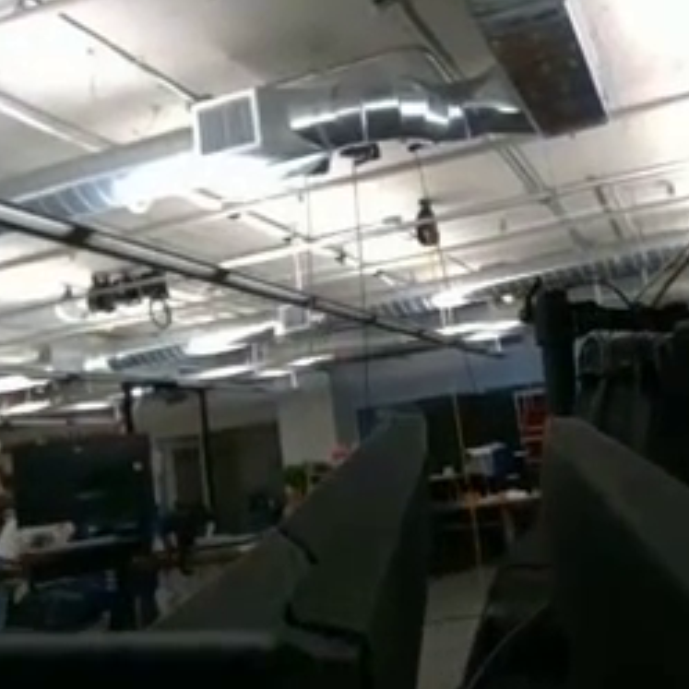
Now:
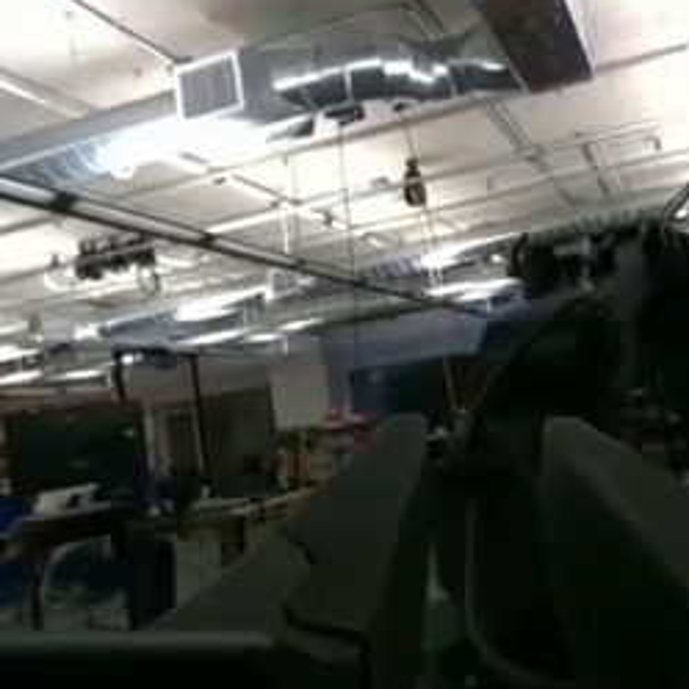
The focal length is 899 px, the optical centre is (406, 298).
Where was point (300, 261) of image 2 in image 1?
[311, 298]
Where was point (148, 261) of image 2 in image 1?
[160, 294]
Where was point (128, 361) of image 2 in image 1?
[137, 393]
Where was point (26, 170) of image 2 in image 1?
[43, 202]
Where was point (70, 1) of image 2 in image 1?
[93, 38]
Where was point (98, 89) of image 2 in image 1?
[116, 125]
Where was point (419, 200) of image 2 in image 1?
[431, 240]
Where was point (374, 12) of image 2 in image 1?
[391, 54]
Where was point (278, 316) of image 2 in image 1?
[288, 352]
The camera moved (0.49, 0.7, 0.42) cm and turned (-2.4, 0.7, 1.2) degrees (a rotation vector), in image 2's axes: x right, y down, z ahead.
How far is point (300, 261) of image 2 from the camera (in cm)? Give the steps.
Same point in image 1: (311, 298)
Lens distortion: small
Without the rotation = (311, 298) rotated by (2.4, -0.7, -1.2) degrees = (299, 262)
Shift in x = 299 - 300 = -1 px, too small to triangulate
Estimated depth ~ 560.1 cm
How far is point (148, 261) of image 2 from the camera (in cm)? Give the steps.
Same point in image 1: (160, 294)
Lens distortion: small
Without the rotation = (160, 294) rotated by (2.4, -0.7, -1.2) degrees = (147, 262)
Shift in x = 147 - 148 = -1 px, too small to triangulate
Estimated depth ~ 559.3 cm
